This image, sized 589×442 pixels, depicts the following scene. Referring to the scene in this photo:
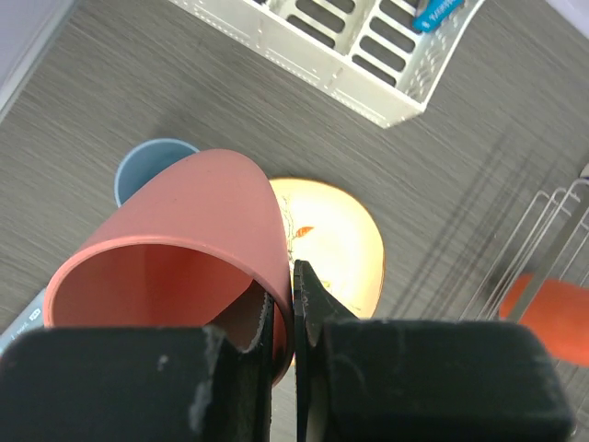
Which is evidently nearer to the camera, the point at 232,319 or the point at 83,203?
the point at 232,319

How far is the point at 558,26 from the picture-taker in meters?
0.428

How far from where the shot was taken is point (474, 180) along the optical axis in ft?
1.404

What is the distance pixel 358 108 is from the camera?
38.9 centimetres

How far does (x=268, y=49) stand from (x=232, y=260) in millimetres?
317

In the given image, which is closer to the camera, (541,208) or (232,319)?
(232,319)

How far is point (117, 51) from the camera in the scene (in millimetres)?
360

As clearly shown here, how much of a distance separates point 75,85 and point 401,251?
390 millimetres

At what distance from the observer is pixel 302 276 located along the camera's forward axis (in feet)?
0.394

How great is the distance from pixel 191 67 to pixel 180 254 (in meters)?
0.265

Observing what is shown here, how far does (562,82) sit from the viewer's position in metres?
0.435

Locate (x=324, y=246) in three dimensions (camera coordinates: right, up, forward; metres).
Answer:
(0.032, -0.026, 0.398)

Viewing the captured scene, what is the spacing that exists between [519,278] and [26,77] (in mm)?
588

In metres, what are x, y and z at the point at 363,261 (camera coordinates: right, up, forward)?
(0.074, -0.042, 0.397)

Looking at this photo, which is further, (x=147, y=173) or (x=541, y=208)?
(x=541, y=208)

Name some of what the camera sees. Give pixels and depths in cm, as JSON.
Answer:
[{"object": "pink cup", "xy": [175, 239], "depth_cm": 9.6}, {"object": "plate", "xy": [336, 235], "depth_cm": 39.7}, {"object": "blue cup", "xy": [138, 161], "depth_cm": 27.8}]

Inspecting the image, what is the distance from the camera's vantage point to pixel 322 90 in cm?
39.0

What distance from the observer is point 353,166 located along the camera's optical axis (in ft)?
1.328
